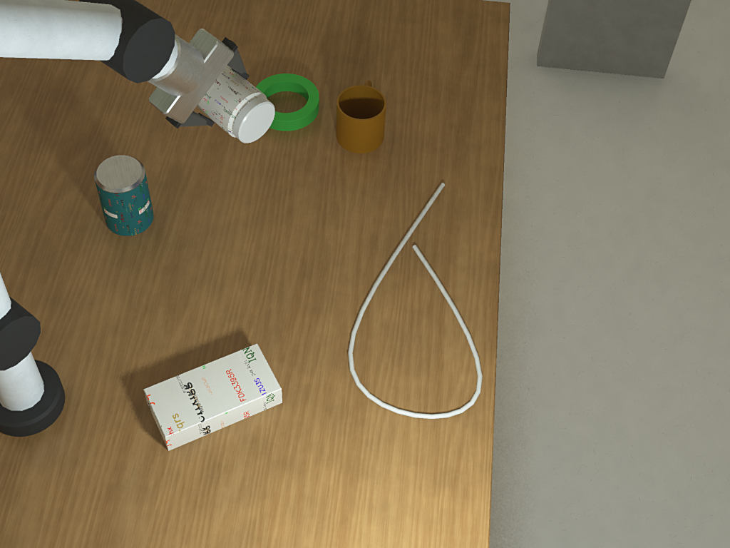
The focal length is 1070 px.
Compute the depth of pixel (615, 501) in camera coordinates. The camera is 2.30 m from pixel (615, 501).
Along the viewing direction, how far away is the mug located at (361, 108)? Estimated at 1.78 m.
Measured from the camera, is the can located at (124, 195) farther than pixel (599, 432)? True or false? False.
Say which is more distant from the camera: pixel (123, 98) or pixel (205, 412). It would be pixel (123, 98).
